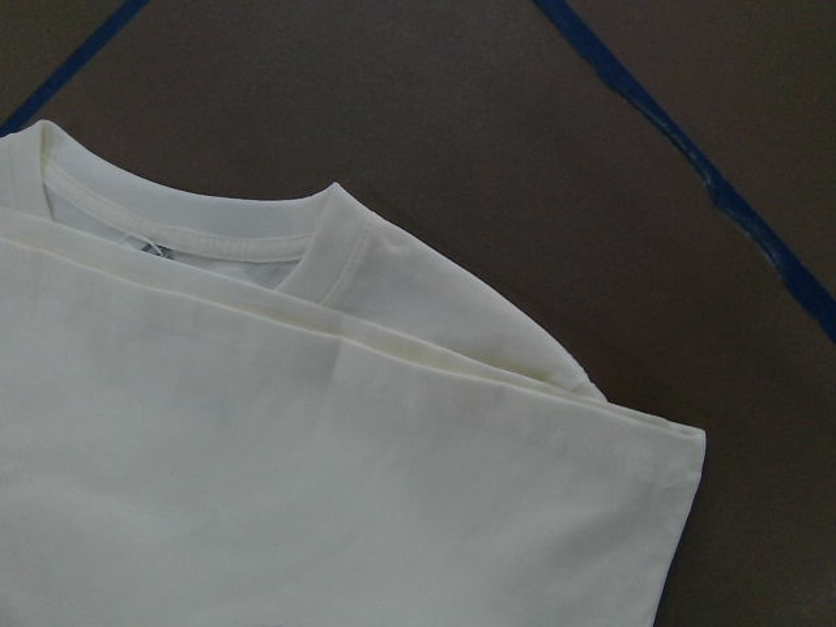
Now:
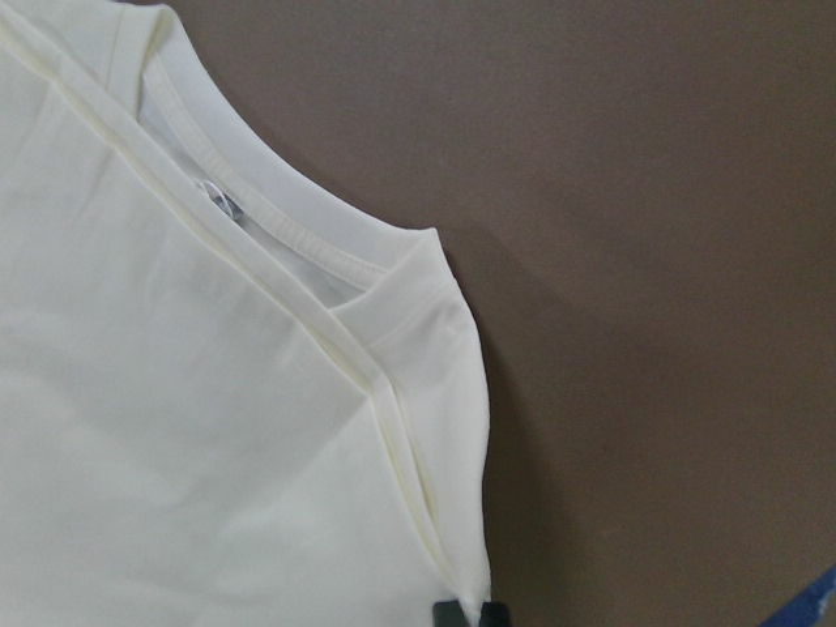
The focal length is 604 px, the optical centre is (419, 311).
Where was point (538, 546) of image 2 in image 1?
out of view
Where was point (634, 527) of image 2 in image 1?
out of view
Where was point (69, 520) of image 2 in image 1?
out of view
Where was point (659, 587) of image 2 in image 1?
out of view
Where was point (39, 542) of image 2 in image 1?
out of view
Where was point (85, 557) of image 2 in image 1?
out of view
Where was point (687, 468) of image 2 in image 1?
out of view
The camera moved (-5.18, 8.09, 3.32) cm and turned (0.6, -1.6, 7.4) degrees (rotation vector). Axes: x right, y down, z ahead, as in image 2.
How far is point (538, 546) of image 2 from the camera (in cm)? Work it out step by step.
Match in image 1: out of view, so can't triangulate
Depth ≈ 22.5 cm
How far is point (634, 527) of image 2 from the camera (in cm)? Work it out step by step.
Match in image 1: out of view, so can't triangulate
Depth ≈ 21.7 cm
